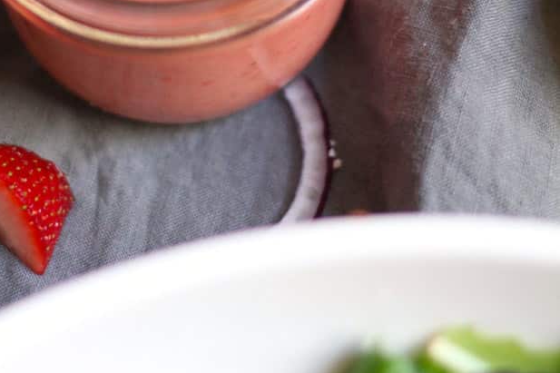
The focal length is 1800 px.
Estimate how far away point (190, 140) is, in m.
0.402
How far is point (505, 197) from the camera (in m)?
0.377
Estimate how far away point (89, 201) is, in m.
0.393
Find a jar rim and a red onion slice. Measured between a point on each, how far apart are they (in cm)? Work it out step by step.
Jar rim: pixel (109, 5), depth ~ 34.9 cm
Red onion slice: pixel (310, 152), depth ~ 39.9 cm
Gap in the image plane ~ 5.2 cm
Depth gap = 39.9 - 34.9 = 5.0 cm
Total distance = sqrt(gap in the image plane**2 + depth gap**2) = sqrt(5.2**2 + 5.0**2) = 7.2 cm
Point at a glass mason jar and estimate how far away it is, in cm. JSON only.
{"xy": [188, 30], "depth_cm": 35.4}
